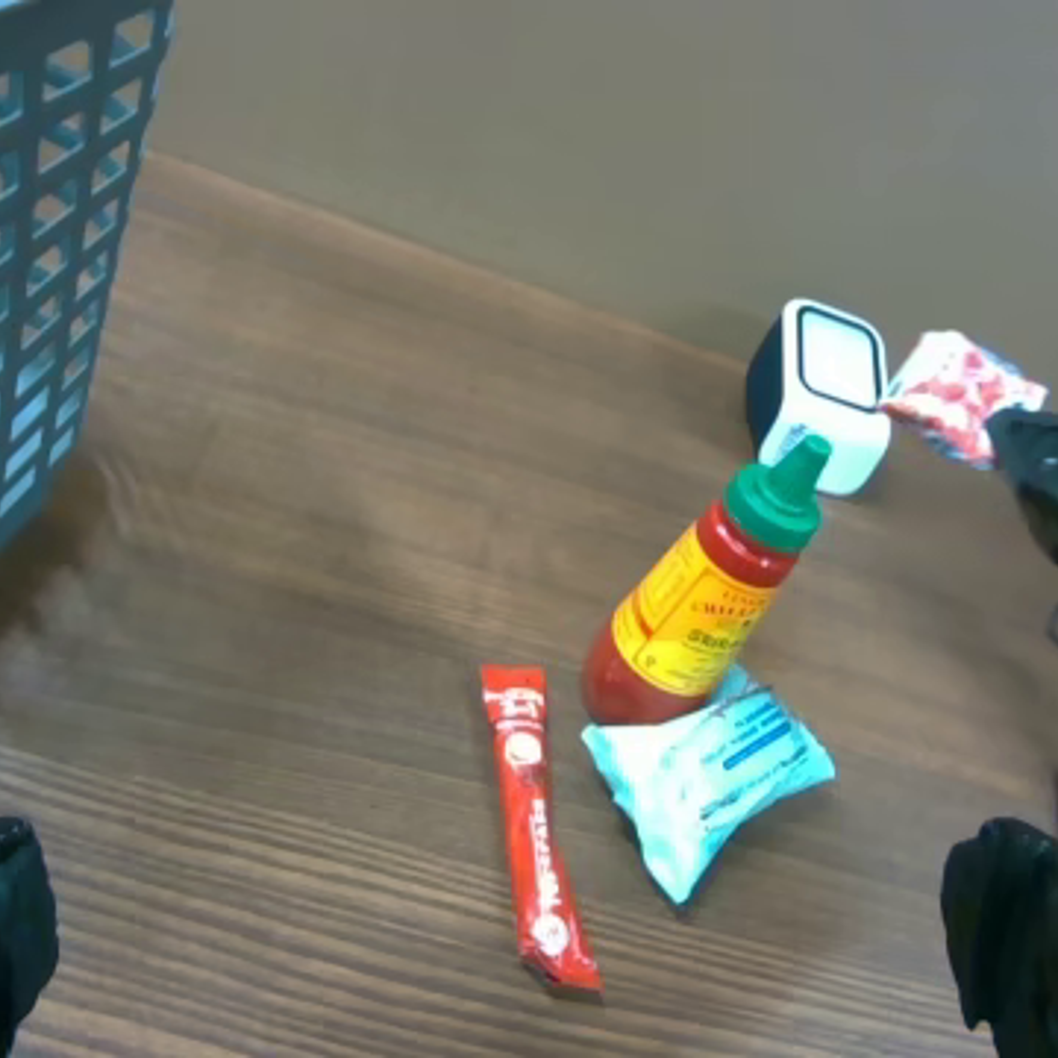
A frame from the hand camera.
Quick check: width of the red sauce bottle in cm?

The red sauce bottle: about 4.9 centimetres.

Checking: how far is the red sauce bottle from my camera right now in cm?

43.4 centimetres or so.

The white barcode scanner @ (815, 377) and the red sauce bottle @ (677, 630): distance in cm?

That's roughly 32.7 centimetres.

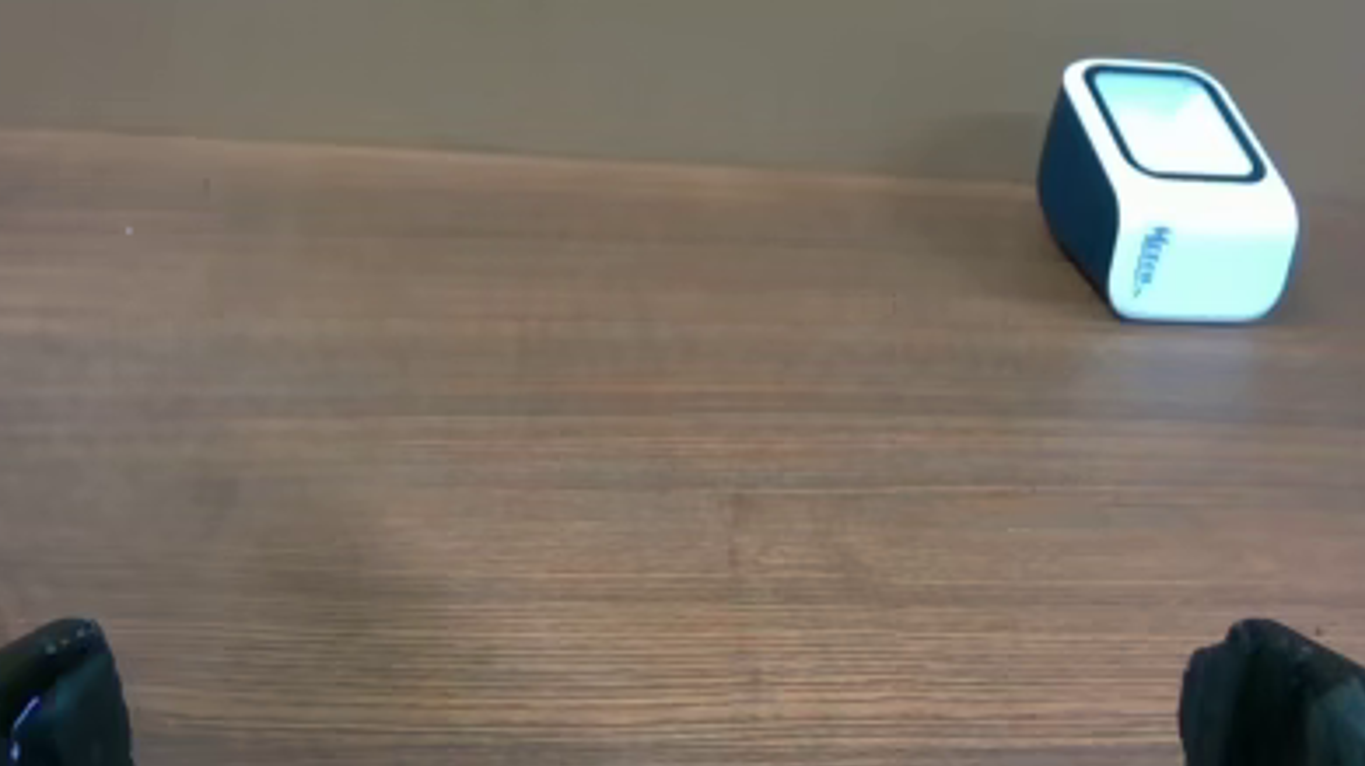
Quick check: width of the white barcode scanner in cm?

The white barcode scanner: about 11.4 centimetres.

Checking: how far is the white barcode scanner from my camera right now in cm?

50.9 centimetres or so.

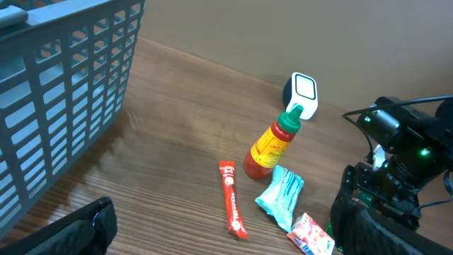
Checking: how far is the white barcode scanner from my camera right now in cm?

69.0 centimetres or so.

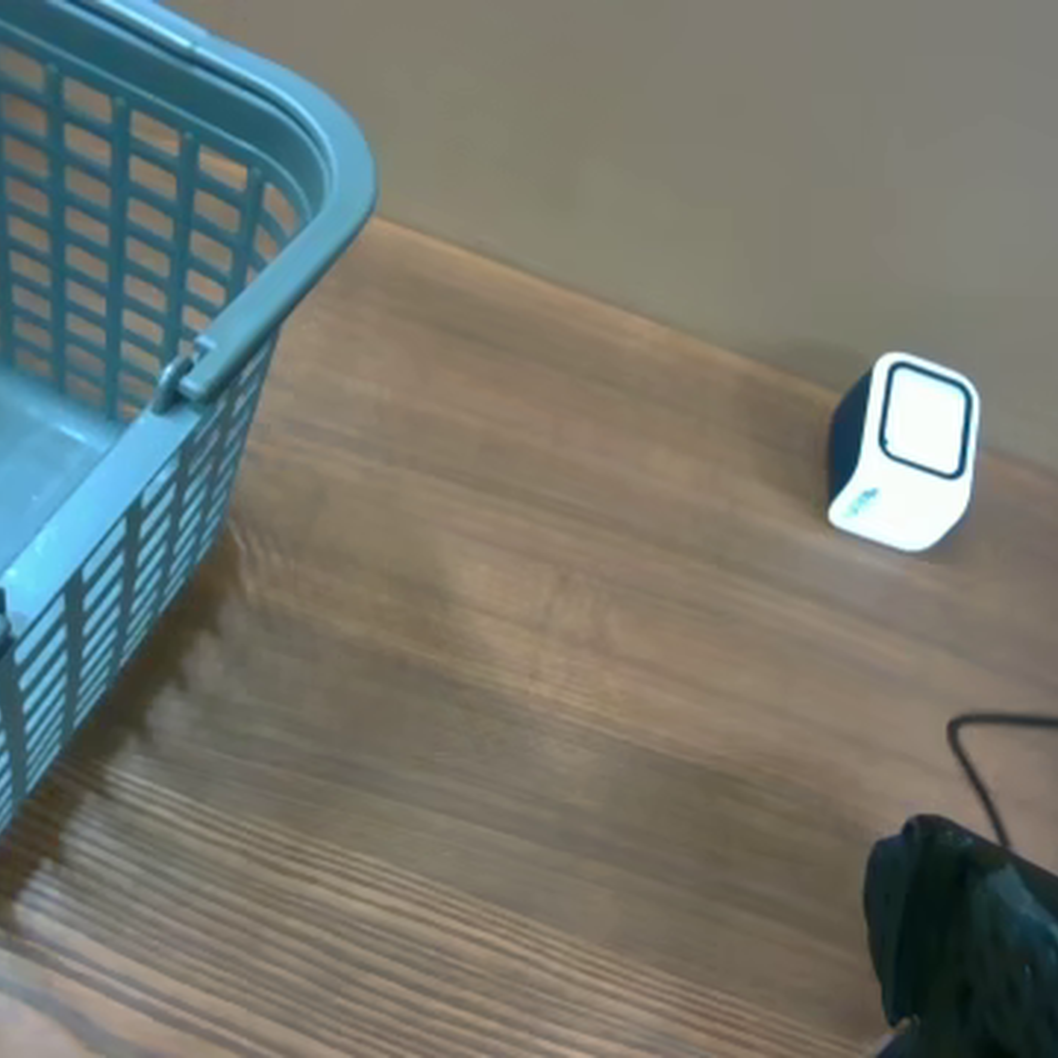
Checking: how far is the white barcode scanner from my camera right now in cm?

69.6 centimetres or so.

